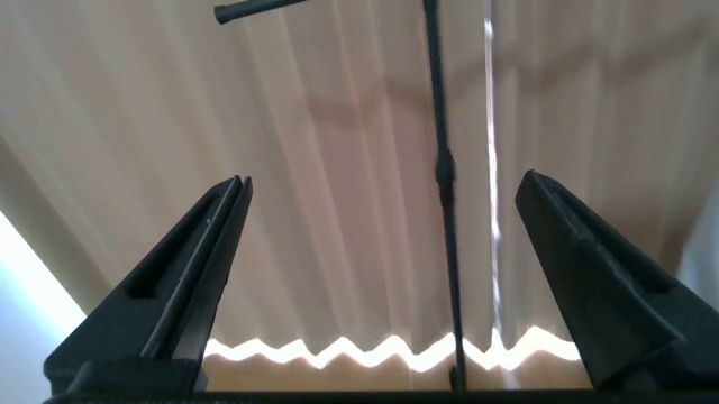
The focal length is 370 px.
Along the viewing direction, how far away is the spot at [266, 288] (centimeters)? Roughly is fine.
110cm

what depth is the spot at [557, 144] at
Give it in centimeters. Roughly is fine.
80cm

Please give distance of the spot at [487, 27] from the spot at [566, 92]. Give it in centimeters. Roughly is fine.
22cm

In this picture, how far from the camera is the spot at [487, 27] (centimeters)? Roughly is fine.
69cm

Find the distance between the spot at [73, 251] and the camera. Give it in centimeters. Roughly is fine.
104cm

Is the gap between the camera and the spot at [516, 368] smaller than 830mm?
no

